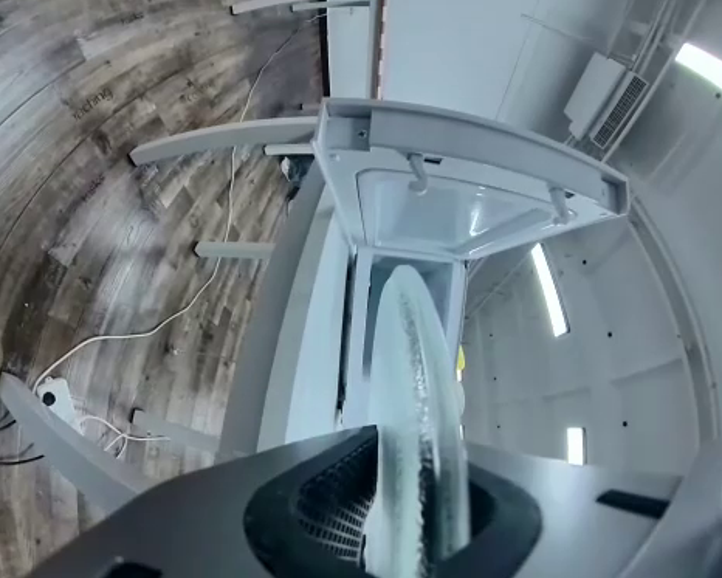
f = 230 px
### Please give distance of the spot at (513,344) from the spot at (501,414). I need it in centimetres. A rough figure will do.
Roughly 142 centimetres.

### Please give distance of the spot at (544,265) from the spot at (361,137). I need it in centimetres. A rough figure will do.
Roughly 321 centimetres.

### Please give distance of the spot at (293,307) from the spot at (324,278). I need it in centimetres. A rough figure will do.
Roughly 7 centimetres.

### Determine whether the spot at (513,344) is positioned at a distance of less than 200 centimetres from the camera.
No.

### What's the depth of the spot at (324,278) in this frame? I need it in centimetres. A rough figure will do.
Roughly 27 centimetres.

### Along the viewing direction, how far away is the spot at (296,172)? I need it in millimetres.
Roughly 1695 millimetres.

